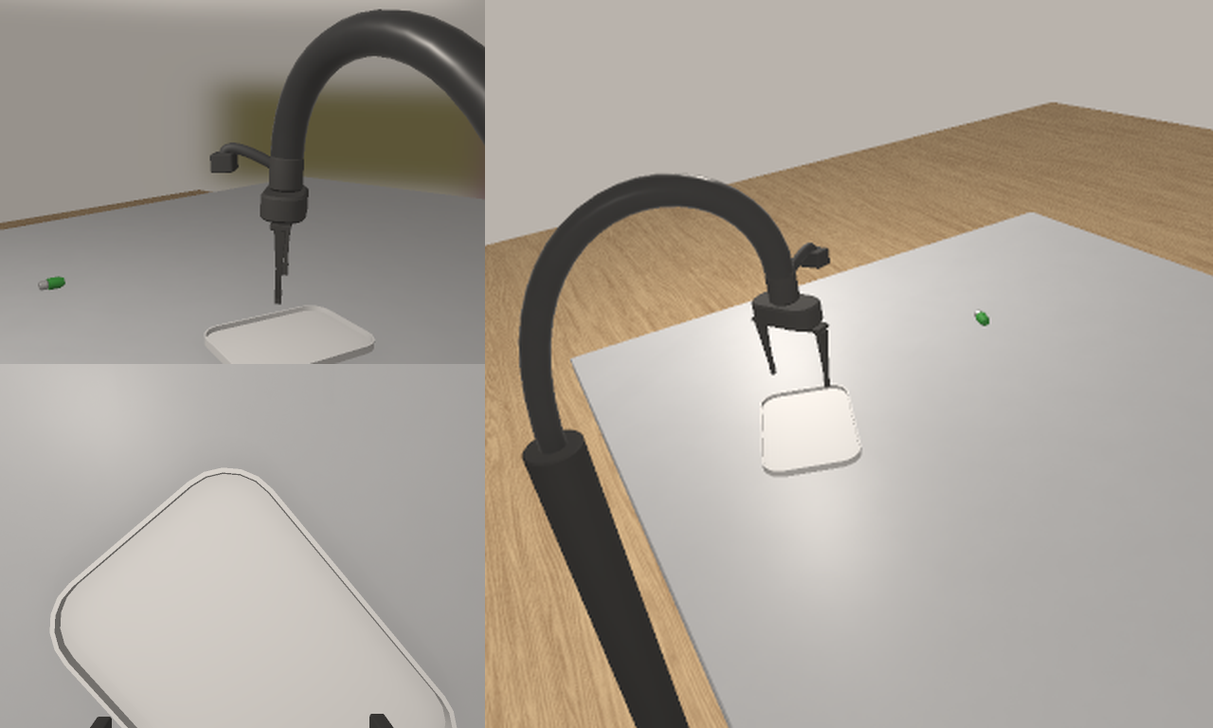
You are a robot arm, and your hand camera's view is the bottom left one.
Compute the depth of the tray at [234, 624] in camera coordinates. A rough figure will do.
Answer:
~22cm
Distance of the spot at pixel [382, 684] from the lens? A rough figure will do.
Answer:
~23cm
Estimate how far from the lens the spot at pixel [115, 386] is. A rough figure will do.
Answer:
~22cm
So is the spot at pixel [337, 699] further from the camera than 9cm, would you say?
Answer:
Yes
